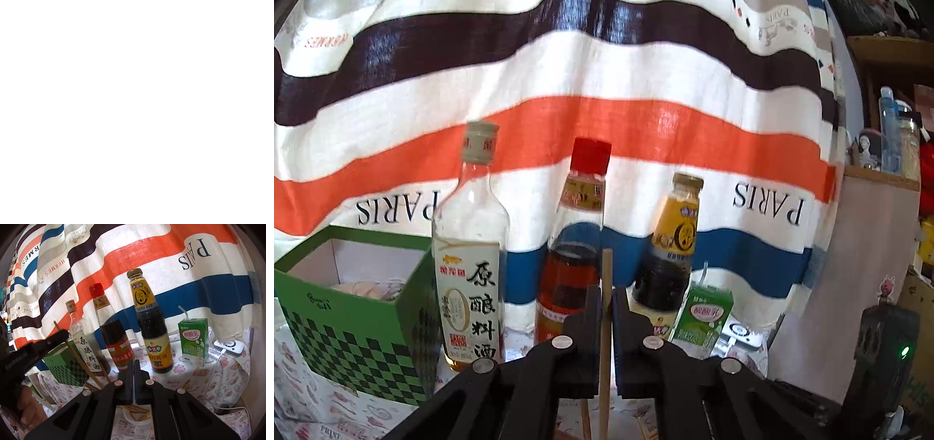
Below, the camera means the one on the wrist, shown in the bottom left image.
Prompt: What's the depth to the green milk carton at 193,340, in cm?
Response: 19.5 centimeters

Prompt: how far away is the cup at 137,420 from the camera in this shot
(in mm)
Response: 171 millimeters

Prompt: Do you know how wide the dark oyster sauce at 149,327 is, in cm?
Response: 5.6 centimeters

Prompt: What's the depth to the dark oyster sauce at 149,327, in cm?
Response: 19.8 centimeters

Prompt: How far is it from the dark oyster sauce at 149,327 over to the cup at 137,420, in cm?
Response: 21.2 centimeters

